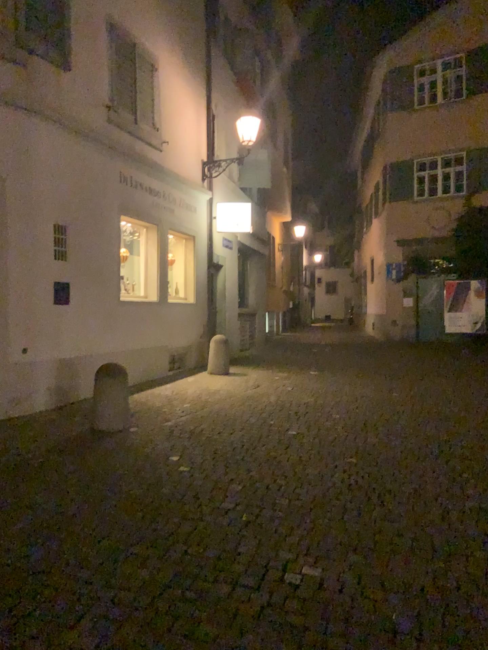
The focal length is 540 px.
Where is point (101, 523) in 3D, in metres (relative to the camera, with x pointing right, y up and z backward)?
(-0.90, -1.31, -3.46)

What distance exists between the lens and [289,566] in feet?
9.76

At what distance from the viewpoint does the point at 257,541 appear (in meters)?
3.27

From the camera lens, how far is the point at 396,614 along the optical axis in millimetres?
2562

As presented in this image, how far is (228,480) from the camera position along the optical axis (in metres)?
4.28

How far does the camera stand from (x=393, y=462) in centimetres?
477

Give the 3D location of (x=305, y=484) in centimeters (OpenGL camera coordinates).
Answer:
(48, -131, -422)

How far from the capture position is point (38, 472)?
426 centimetres

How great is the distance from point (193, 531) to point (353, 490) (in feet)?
4.50

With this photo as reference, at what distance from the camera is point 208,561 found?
3.01 meters

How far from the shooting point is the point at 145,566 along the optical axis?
116 inches

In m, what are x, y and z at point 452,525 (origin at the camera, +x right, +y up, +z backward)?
(1.37, -1.36, -3.54)

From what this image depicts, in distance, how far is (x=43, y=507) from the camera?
3641 mm

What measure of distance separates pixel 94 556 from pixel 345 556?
1.43 meters
